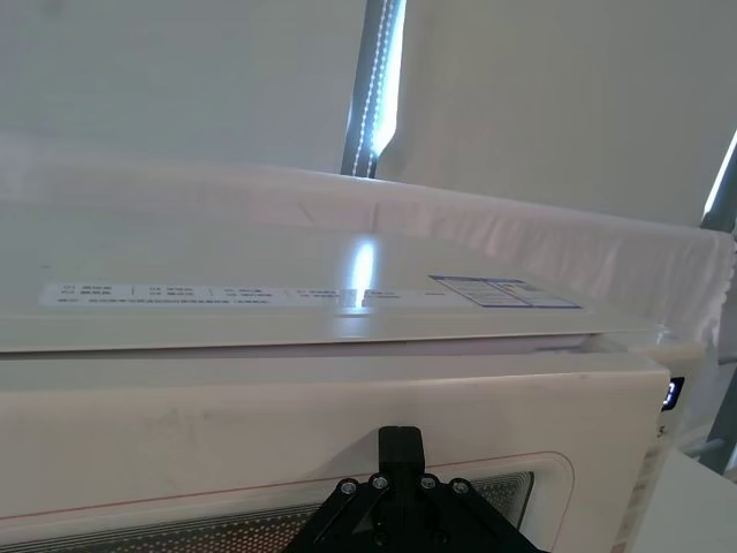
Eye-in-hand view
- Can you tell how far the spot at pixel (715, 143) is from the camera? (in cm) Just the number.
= 121.4
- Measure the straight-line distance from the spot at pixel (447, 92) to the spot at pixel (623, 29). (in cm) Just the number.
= 45.6
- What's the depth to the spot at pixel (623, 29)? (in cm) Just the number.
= 91.5
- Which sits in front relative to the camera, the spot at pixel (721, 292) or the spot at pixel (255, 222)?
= spot at pixel (255, 222)
